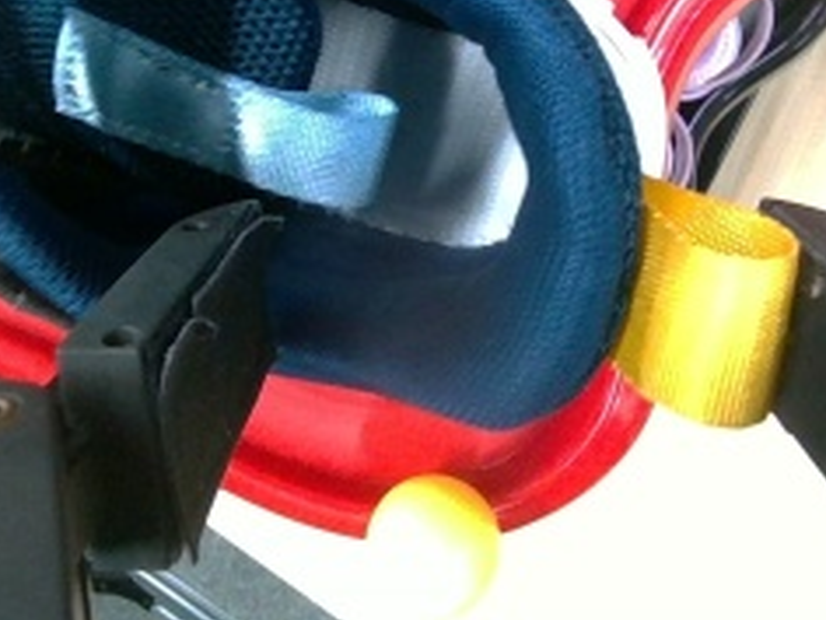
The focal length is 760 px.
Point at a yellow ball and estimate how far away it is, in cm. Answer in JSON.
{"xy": [432, 530], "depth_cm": 16.9}
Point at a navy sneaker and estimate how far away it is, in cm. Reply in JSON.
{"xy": [127, 12], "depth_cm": 10.4}
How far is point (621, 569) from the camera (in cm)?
49.8
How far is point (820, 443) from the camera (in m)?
0.082
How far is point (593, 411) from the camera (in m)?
0.189
